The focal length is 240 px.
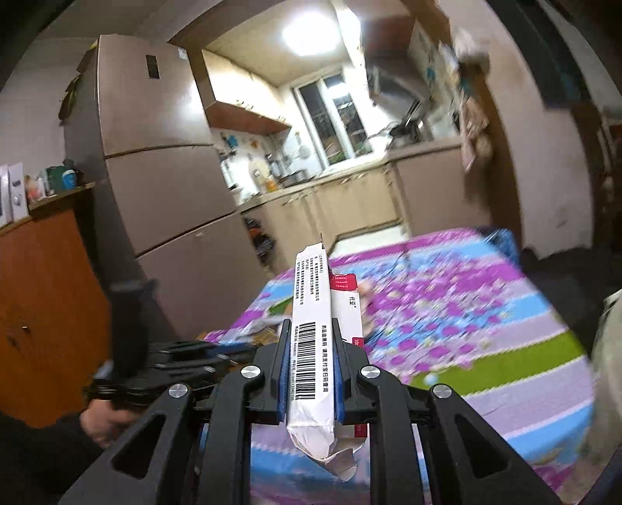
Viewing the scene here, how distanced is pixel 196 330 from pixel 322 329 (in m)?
0.759

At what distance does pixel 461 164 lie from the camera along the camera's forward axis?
1039 millimetres

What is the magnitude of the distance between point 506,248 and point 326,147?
289.0cm

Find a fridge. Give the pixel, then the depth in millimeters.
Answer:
(163, 163), 683 millimeters

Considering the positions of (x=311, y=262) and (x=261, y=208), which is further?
(x=261, y=208)

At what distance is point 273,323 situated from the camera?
366mm

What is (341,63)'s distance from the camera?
2.404 metres

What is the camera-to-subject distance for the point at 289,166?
3146mm

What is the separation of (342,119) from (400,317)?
3289mm

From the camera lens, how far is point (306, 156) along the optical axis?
120.70 inches

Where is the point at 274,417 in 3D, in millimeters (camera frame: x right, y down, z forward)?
(-11, 48, 64)

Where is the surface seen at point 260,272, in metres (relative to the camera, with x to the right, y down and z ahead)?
(-0.240, 0.038, 1.137)

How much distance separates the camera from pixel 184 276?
0.726 meters

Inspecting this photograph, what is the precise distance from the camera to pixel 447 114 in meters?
1.238

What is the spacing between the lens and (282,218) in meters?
1.653

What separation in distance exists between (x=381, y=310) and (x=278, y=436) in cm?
25.1

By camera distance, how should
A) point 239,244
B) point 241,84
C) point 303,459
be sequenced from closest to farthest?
point 303,459
point 239,244
point 241,84

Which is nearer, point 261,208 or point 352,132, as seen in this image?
point 261,208

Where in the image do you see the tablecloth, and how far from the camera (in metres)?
[447, 311], 0.307 metres

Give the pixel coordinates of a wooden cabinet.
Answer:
[43,295]
